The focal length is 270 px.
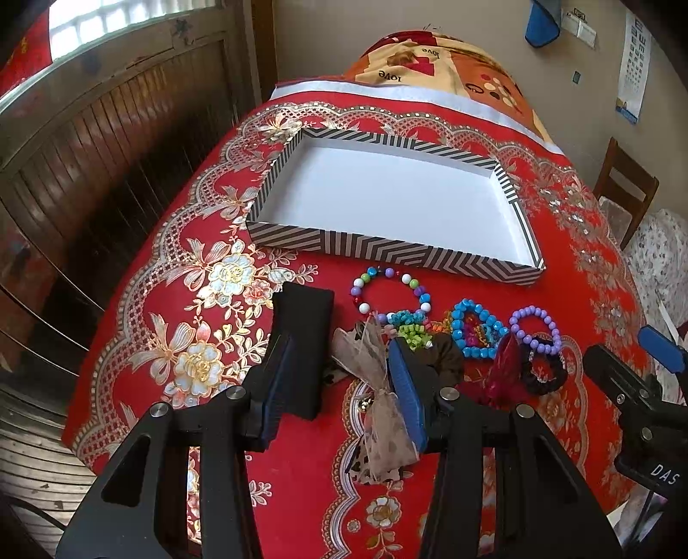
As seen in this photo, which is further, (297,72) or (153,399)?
(297,72)

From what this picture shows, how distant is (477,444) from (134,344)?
296mm

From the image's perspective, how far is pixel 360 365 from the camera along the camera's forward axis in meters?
0.183

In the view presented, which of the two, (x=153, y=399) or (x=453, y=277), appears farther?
(x=453, y=277)

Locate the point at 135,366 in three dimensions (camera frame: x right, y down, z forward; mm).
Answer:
(-206, 85, 198)

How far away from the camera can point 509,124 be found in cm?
41.8

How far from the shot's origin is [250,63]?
55.2 centimetres

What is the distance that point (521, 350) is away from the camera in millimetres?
211

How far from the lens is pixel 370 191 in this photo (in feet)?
1.085

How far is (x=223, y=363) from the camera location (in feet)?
0.686

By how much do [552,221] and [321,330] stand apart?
1.377ft

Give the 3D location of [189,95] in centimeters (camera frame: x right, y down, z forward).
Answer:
(-33.4, -41.2, 40.6)

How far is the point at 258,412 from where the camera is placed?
0.070 metres

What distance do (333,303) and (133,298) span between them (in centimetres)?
23.3

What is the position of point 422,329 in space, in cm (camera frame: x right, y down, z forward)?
(7.1, 4.1, 21.9)

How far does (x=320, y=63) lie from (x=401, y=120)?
1.606 feet

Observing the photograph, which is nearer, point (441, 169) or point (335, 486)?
point (335, 486)

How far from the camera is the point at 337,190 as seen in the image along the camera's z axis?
330mm

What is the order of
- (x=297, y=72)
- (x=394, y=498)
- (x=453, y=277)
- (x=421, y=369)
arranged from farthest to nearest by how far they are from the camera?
(x=297, y=72) > (x=453, y=277) > (x=394, y=498) > (x=421, y=369)

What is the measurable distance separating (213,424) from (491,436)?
8.3 centimetres

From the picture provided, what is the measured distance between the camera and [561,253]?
295 mm

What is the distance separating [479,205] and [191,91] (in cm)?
62.1

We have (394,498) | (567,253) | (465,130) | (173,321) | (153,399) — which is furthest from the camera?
(465,130)
